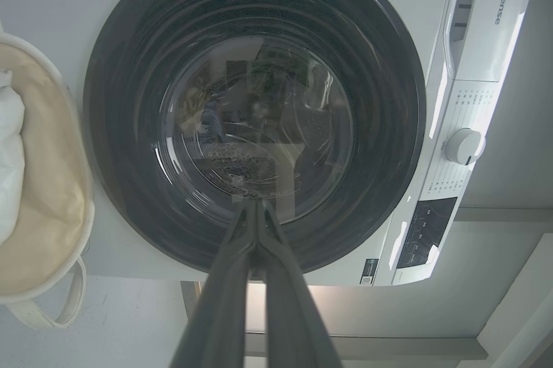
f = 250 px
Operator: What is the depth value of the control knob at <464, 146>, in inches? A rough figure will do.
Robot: 16 inches
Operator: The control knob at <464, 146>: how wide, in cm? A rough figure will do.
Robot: 5 centimeters
